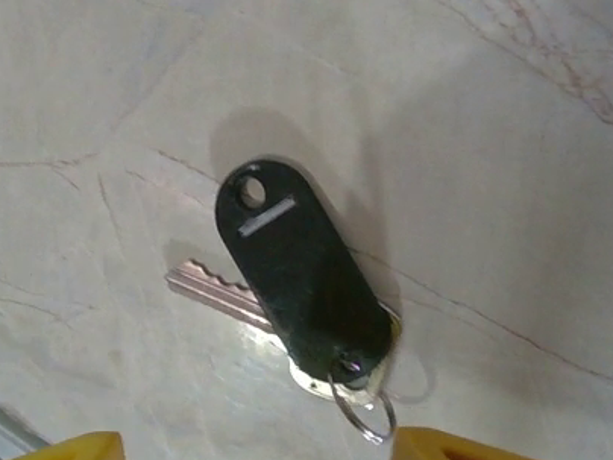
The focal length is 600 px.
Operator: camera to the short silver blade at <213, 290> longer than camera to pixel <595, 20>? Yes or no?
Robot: yes
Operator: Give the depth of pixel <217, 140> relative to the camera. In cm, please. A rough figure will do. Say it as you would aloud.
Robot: twelve centimetres
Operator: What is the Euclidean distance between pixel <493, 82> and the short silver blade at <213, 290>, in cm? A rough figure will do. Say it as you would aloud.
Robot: seven centimetres
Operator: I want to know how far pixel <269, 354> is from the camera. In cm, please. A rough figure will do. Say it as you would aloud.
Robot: thirteen centimetres
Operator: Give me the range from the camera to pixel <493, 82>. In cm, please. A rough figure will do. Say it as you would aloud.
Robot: ten centimetres
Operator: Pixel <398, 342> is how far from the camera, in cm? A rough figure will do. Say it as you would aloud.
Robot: twelve centimetres
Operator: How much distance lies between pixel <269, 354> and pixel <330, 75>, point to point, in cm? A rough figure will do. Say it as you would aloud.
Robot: six centimetres
